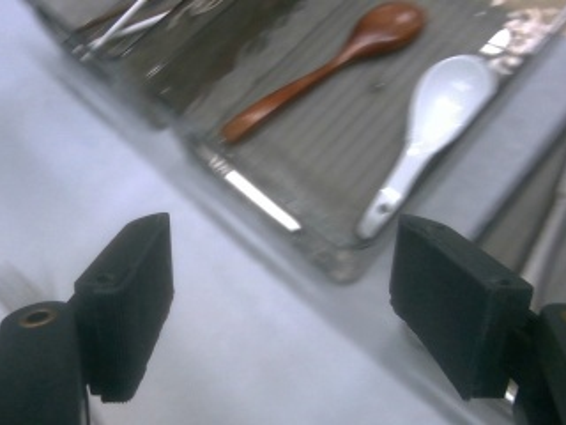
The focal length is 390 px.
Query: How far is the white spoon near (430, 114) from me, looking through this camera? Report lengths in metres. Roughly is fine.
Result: 0.26m
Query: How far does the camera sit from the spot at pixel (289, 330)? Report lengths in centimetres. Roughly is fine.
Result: 23cm
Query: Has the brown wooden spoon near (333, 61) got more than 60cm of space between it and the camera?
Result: no
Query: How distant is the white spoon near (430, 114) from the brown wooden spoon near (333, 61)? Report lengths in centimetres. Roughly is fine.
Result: 8cm
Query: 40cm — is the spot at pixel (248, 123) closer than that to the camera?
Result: yes
